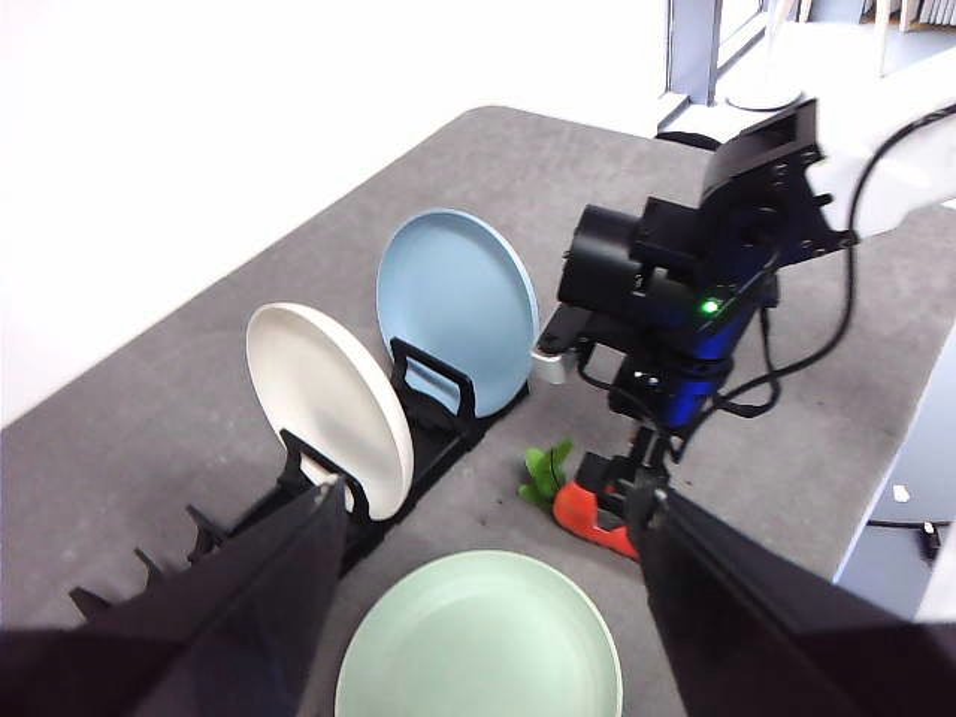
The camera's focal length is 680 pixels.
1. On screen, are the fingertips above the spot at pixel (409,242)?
no
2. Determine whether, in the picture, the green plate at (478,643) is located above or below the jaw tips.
below
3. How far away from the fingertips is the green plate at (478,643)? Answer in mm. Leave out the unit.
430
